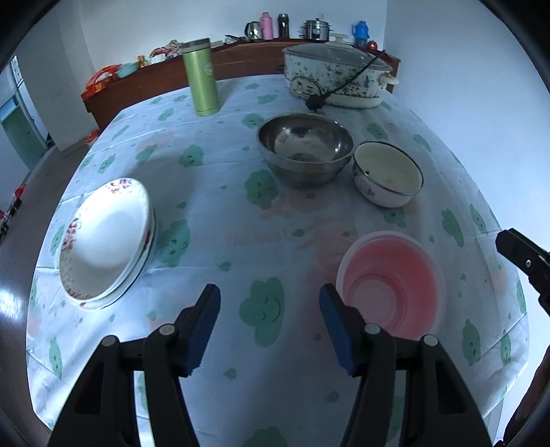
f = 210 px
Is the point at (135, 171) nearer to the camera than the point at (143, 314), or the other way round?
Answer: The point at (143, 314).
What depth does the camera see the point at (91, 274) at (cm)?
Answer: 20.8 centimetres.
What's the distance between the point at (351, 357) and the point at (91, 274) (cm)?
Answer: 30.9 centimetres.
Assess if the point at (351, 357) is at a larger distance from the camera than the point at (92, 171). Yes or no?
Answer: No.
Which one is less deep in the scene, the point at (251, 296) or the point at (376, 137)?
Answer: The point at (251, 296).
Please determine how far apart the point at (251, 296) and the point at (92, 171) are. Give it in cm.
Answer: 47.0 centimetres.
